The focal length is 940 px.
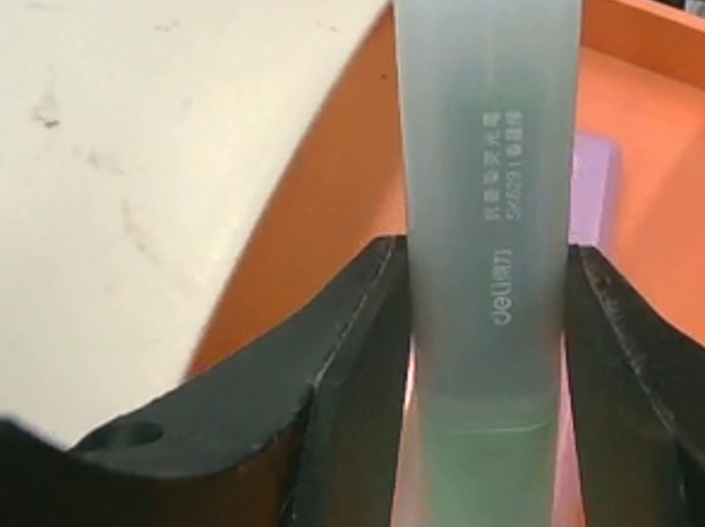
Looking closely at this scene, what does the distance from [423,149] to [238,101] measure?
0.064 m

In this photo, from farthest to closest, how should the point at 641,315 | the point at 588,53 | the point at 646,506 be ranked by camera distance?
the point at 588,53 > the point at 641,315 > the point at 646,506

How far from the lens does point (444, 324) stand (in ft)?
0.461

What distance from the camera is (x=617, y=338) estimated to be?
3.92 inches

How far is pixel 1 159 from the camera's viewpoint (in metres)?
0.186

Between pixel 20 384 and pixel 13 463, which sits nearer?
pixel 13 463

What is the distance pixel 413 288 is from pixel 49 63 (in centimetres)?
9.4

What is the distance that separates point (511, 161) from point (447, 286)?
22mm

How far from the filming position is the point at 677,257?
9.49 inches

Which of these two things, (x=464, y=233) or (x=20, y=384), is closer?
(x=464, y=233)

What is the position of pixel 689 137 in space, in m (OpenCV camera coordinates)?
(0.094, -0.035, 0.250)

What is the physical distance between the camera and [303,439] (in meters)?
0.079

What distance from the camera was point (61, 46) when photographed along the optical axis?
191 mm

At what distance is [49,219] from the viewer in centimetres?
18.1

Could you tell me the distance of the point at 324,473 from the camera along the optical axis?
0.079 m

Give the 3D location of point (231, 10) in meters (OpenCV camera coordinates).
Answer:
(-0.024, -0.051, 0.191)

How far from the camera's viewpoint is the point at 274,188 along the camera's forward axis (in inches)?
6.84

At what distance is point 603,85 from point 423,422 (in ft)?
0.460

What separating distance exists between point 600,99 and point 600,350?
0.174 metres

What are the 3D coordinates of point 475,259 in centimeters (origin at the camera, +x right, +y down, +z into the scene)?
(1.8, -0.1, 13.3)

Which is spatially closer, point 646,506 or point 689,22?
point 646,506

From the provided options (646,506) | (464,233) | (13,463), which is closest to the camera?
(13,463)

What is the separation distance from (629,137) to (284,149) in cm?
11.7
